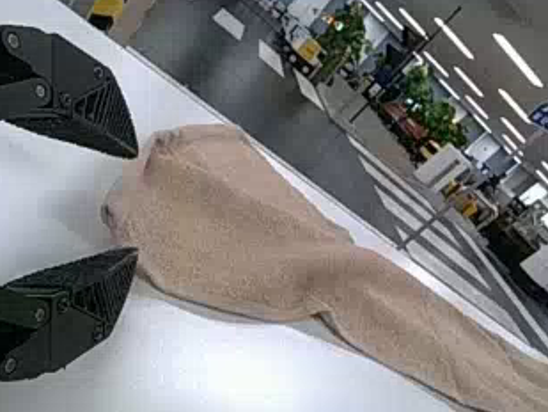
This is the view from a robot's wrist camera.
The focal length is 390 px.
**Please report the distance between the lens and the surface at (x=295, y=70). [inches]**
314.9

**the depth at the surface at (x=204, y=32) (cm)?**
483.6

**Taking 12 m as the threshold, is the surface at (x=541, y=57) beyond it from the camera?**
no

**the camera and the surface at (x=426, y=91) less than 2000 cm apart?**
yes

